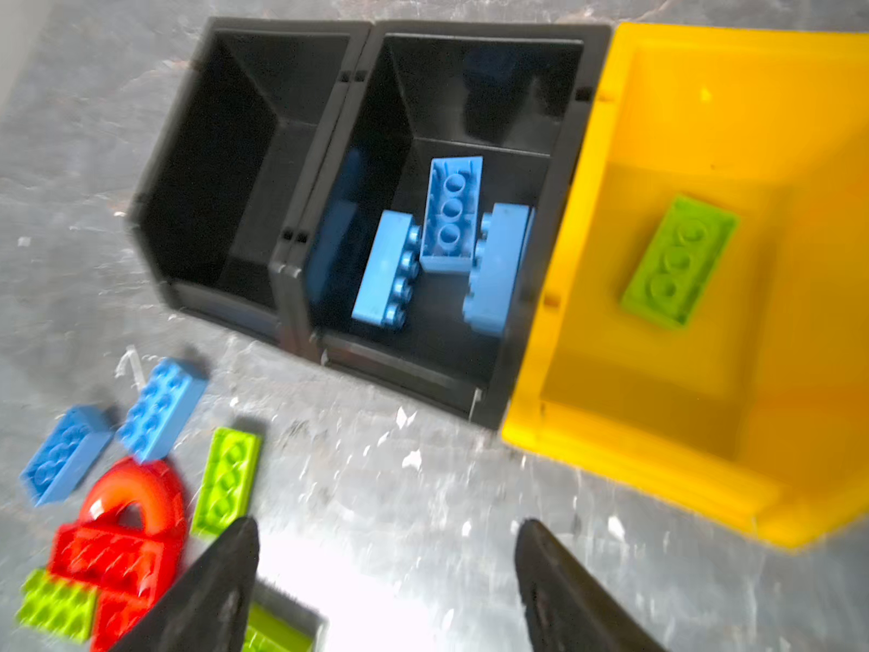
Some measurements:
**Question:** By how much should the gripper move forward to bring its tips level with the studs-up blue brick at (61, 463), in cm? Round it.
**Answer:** approx. 15 cm

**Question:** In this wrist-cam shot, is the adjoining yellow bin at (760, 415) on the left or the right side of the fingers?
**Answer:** right

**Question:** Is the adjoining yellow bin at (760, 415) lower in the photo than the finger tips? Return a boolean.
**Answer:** false

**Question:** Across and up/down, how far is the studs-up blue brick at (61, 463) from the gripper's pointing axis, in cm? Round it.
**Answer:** 25 cm left, then 13 cm down

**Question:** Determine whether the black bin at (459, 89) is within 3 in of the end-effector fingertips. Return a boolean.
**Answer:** false

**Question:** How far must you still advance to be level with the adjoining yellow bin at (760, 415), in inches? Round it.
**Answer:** approx. 3 in

